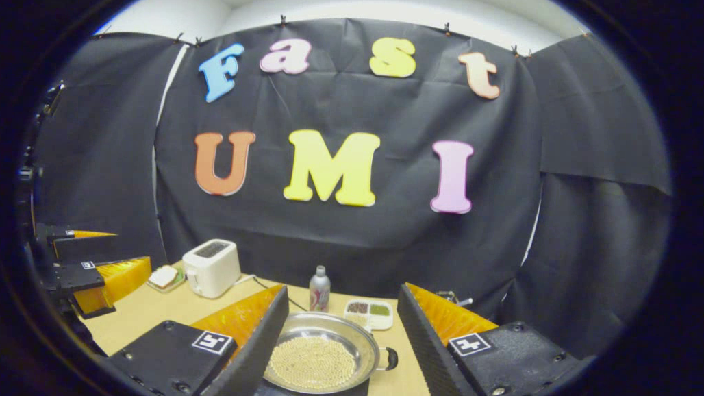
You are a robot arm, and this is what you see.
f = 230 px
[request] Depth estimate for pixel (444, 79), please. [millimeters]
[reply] It's 746 millimeters away.
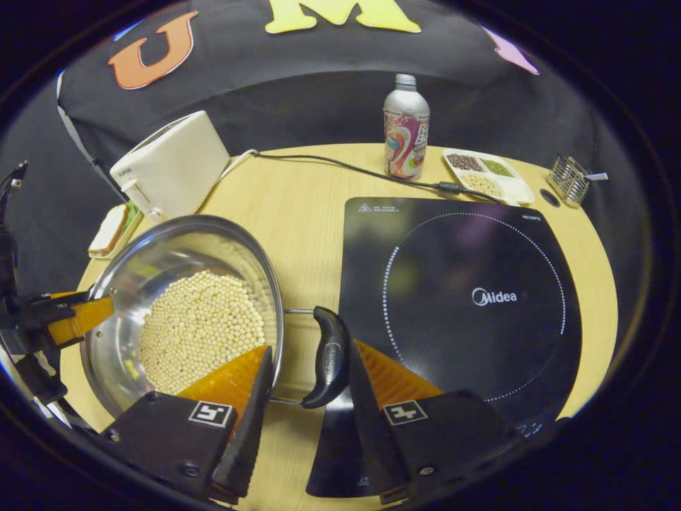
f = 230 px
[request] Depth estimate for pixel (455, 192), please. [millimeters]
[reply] It's 298 millimeters away.
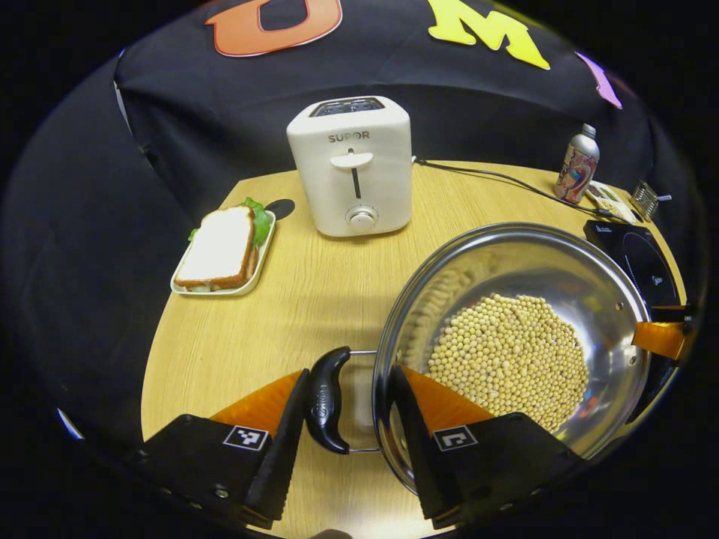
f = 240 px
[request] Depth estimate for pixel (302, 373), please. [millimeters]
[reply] It's 131 millimeters away.
